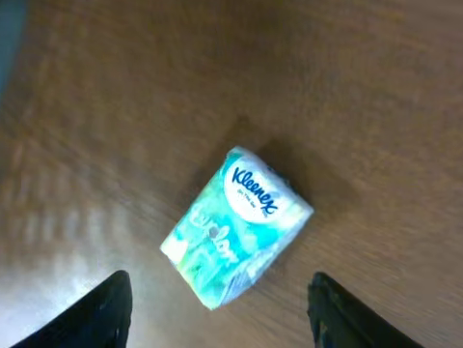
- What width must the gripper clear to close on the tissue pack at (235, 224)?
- 5.2 centimeters
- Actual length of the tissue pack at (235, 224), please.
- 7.4 centimeters
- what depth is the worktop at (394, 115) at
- 15.7 centimeters
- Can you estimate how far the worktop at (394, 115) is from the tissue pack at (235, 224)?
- 9.7 centimeters
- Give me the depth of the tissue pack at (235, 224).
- 15.7 centimeters
